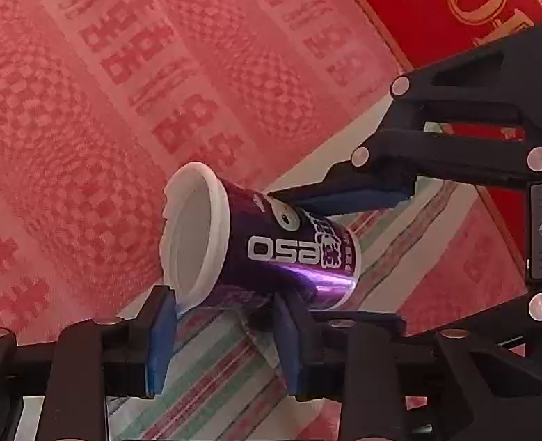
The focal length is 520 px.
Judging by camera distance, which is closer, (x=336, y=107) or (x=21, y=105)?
(x=21, y=105)

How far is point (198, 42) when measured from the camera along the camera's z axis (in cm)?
22.6

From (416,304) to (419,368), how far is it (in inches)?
5.68

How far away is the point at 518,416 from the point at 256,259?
3.97 inches

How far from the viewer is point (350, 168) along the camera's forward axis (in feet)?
0.575

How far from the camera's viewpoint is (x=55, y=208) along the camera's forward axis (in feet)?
0.564

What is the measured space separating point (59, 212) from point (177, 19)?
11.0 centimetres

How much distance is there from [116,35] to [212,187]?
0.096 metres

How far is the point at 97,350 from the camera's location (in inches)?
3.75

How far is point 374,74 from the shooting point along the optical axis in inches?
10.86

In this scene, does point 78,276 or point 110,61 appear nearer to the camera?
point 78,276

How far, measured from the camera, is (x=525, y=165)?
13.0 centimetres

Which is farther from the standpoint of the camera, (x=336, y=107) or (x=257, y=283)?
(x=336, y=107)

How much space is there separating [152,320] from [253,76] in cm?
14.7

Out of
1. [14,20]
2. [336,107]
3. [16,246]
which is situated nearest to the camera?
[16,246]

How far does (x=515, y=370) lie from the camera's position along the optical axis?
8.7 centimetres

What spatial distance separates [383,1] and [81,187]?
0.217m

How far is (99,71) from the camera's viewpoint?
0.651 ft

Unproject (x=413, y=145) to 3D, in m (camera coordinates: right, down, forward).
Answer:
(0.045, -0.023, 0.157)

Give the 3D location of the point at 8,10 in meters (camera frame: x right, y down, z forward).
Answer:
(-0.109, -0.087, 0.184)

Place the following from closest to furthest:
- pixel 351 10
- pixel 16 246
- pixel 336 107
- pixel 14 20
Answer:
pixel 16 246 → pixel 14 20 → pixel 336 107 → pixel 351 10

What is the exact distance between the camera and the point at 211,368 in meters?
0.185

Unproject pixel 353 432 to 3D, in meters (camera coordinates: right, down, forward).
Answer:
(0.012, 0.030, 0.068)
